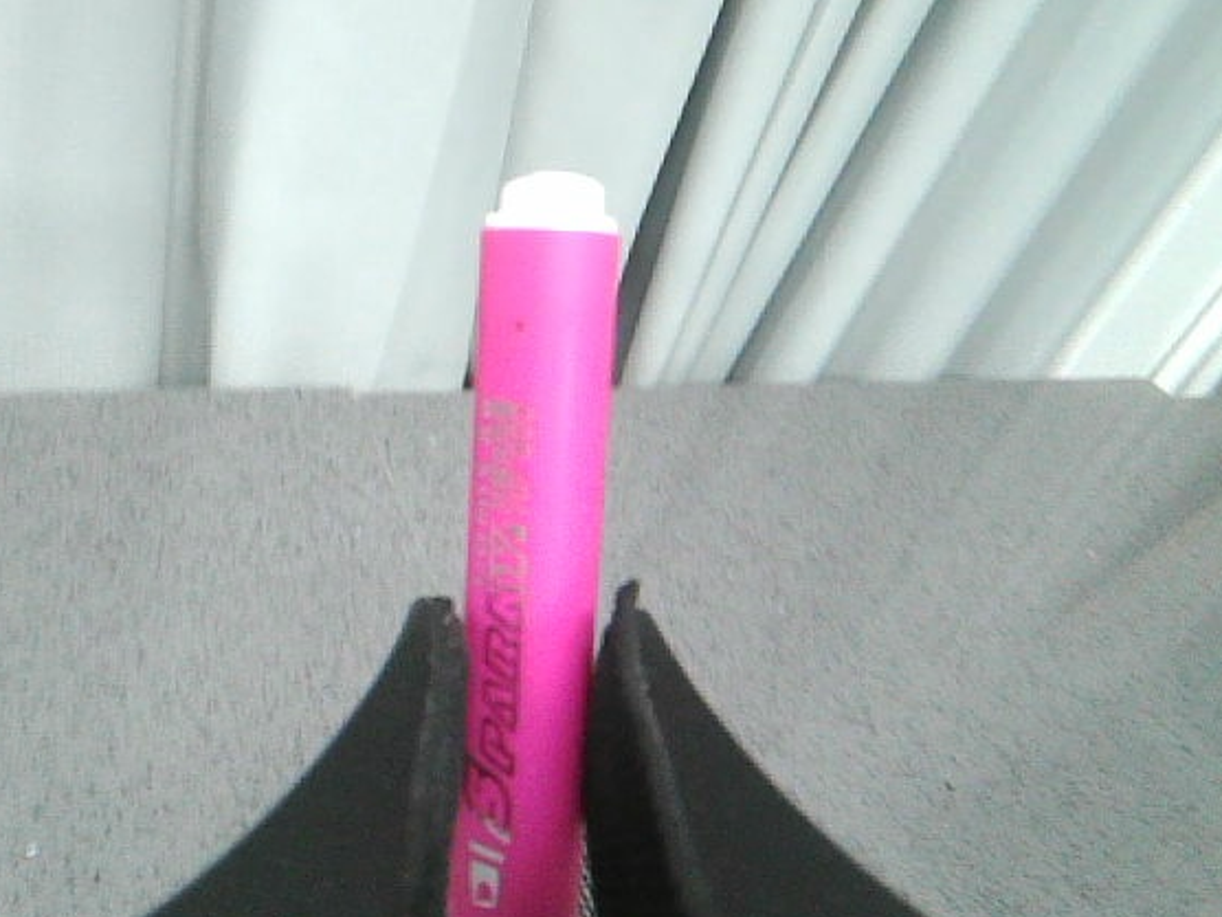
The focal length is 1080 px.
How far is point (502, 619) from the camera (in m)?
0.103
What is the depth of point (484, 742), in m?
0.103
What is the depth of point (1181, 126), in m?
0.699
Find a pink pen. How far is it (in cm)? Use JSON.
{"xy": [550, 245], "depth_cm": 10.2}
